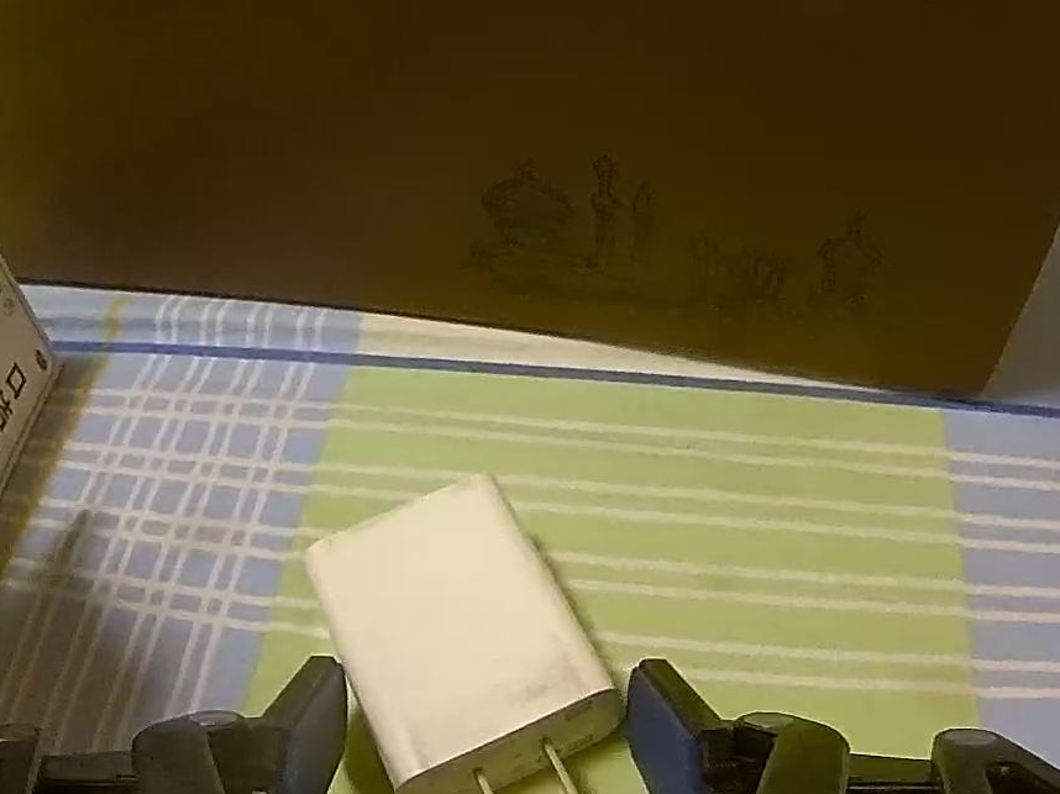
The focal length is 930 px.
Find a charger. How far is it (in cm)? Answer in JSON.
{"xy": [476, 640], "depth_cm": 15.0}
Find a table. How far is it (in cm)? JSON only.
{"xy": [739, 471], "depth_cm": 20.2}
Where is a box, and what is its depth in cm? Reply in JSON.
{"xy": [440, 120], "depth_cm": 18.1}
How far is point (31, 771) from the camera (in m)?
0.08
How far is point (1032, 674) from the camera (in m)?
0.16
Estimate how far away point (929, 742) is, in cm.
16.0
